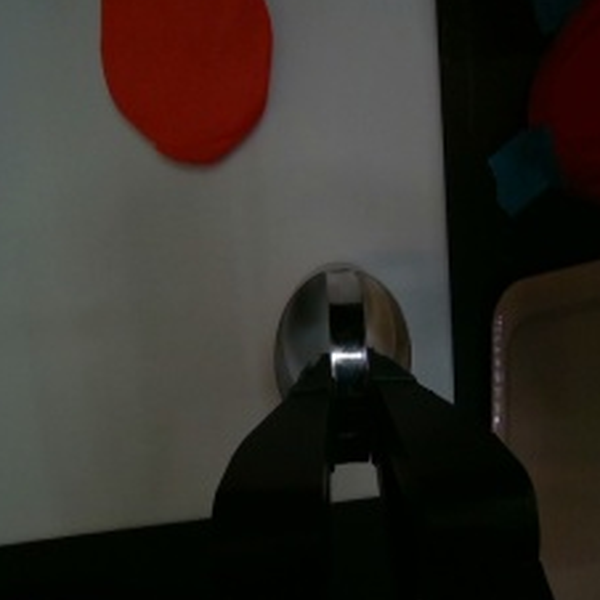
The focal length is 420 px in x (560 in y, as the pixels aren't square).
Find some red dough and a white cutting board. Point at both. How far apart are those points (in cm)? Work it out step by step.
Red dough: pixel (189, 65), depth ≈ 18.0 cm
White cutting board: pixel (136, 298), depth ≈ 19.2 cm
Difference across the image ≈ 8.1 cm
Depth difference = 19.2 - 18.0 = 1.2 cm
Distance = sqrt(difference across the image^2 + depth difference^2) = sqrt(8.1^2 + 1.2^2) = 8.2 cm
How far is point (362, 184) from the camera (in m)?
0.189
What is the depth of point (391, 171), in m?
0.189
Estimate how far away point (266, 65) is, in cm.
18.1
